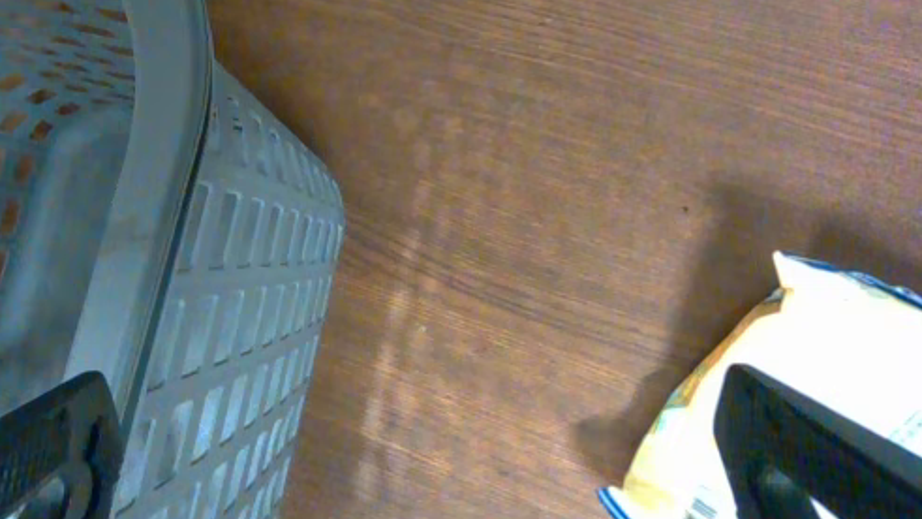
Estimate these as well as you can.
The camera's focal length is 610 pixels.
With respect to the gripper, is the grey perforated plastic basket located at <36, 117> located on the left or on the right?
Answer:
The grey perforated plastic basket located at <36, 117> lies to the gripper's left.
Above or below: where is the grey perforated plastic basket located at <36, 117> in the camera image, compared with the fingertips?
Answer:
In the camera image, the grey perforated plastic basket located at <36, 117> is above the fingertips.
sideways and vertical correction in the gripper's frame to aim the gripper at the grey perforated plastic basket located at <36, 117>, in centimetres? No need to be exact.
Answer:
To center the grey perforated plastic basket located at <36, 117> on the tool axis, the gripper moves 27 centimetres left and 7 centimetres down.
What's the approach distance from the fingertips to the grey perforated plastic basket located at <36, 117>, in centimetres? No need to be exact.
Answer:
The remaining forward travel before the fingers are even with the grey perforated plastic basket located at <36, 117> is 33 centimetres.
